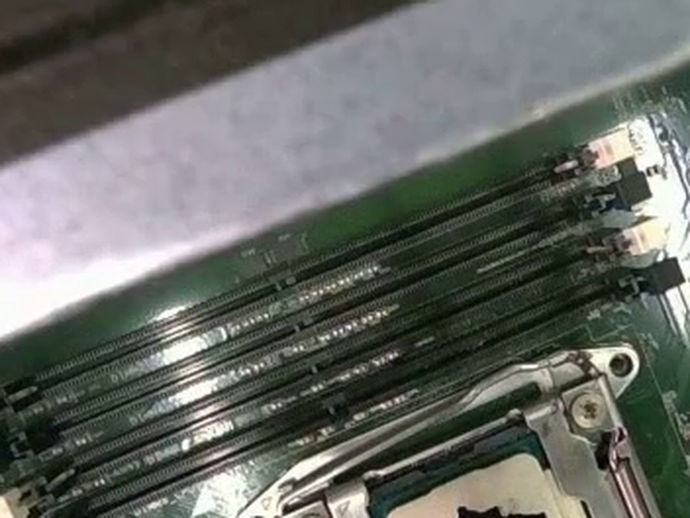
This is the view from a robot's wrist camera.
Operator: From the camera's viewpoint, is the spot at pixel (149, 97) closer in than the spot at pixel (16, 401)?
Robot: yes
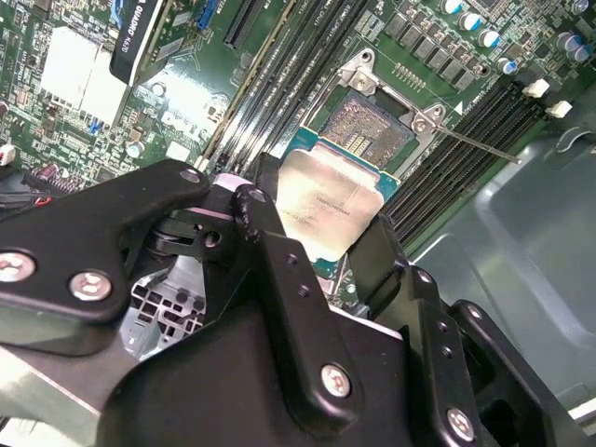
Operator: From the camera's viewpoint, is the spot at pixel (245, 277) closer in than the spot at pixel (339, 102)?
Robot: yes
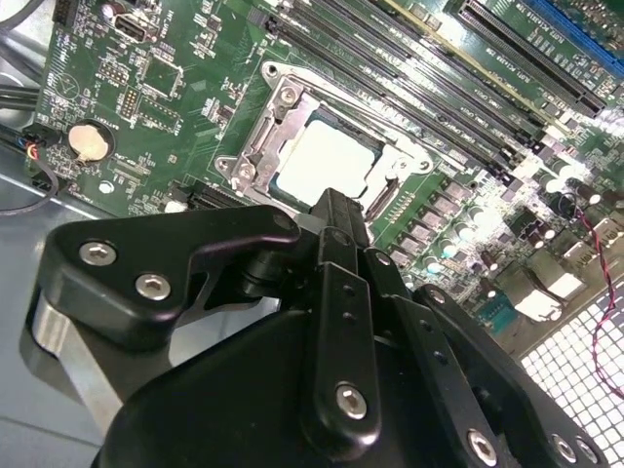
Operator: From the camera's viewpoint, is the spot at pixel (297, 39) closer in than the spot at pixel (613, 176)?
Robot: yes
